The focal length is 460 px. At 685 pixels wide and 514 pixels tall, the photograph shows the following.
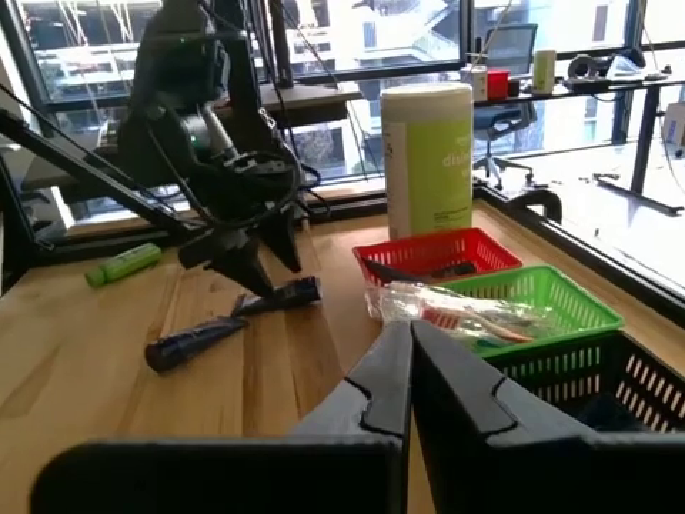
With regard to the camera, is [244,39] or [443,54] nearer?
[244,39]

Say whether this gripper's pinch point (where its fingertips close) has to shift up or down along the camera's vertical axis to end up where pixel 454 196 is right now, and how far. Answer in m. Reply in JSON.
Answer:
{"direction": "up", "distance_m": 0.089}

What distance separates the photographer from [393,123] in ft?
1.663

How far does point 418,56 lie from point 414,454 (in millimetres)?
3429

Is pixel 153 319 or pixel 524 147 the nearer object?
pixel 153 319

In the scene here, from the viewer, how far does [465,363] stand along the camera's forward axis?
7.8cm

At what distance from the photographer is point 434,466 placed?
80mm

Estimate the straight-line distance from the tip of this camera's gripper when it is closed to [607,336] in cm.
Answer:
28.7

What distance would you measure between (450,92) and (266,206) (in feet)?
0.752

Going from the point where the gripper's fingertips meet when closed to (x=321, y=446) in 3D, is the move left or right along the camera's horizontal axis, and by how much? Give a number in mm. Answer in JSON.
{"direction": "left", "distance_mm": 19}

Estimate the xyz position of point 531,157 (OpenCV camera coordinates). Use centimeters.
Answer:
(153.3, -80.2, 364.2)

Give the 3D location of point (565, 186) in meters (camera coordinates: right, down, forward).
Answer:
(1.682, -0.531, 3.365)

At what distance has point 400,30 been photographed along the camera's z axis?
10.639 ft

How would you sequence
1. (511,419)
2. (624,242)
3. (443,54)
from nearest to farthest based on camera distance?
1. (511,419)
2. (624,242)
3. (443,54)

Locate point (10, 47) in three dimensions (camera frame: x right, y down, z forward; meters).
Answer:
(-1.965, -1.243, 2.858)

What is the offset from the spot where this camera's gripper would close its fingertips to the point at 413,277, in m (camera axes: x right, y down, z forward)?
(0.056, 0.003, 0.363)

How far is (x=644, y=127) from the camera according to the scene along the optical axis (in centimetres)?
284.4

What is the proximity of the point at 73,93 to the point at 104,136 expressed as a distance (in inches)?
94.06

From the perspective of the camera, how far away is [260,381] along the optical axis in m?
0.413

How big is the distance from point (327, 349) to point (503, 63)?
3.470m

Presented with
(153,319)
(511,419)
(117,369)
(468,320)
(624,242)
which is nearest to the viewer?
(511,419)

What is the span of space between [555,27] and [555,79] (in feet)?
3.909

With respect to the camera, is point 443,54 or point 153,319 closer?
point 153,319

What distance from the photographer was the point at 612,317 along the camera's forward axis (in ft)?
1.141

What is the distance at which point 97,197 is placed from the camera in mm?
700

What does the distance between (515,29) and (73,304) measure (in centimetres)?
356.5

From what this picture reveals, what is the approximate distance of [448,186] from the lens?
0.521 meters
